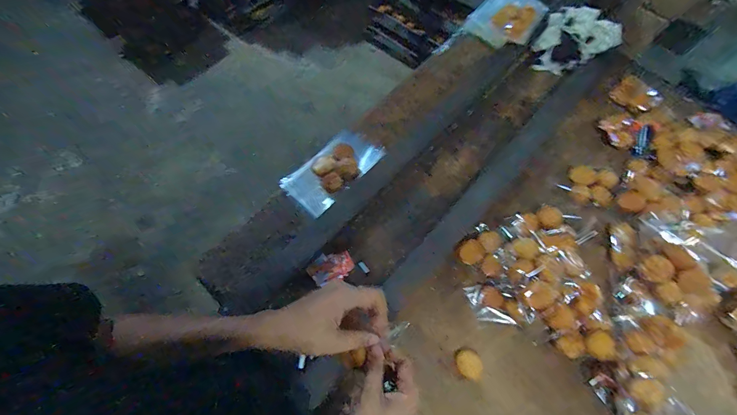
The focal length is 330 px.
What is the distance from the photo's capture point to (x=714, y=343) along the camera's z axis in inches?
25.09

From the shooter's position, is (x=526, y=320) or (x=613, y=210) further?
(x=613, y=210)

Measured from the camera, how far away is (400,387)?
1.284 feet

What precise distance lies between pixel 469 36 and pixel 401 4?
36.17 inches

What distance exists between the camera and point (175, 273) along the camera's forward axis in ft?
2.086

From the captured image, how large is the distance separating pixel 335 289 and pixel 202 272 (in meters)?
0.392

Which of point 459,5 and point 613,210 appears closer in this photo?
point 613,210

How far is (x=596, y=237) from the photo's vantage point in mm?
710

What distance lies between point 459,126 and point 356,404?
657 millimetres

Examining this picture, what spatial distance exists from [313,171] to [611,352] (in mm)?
666

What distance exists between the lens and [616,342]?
57.8cm

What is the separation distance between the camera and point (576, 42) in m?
0.883

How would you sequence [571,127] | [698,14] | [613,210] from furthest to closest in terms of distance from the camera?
1. [698,14]
2. [571,127]
3. [613,210]

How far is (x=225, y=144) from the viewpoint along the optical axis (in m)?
0.771

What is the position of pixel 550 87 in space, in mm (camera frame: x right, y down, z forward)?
(492, -325, 889)

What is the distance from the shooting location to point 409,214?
71.2 centimetres

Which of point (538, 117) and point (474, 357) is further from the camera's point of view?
point (538, 117)

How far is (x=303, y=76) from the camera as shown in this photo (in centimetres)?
165.2

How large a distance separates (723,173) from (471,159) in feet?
1.919

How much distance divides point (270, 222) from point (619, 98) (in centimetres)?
93.3

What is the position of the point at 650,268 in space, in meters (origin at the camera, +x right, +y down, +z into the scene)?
(0.561, 0.121, 0.652)

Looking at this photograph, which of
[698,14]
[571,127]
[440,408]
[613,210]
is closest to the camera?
[440,408]

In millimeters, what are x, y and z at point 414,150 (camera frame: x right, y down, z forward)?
(109, -136, 778)
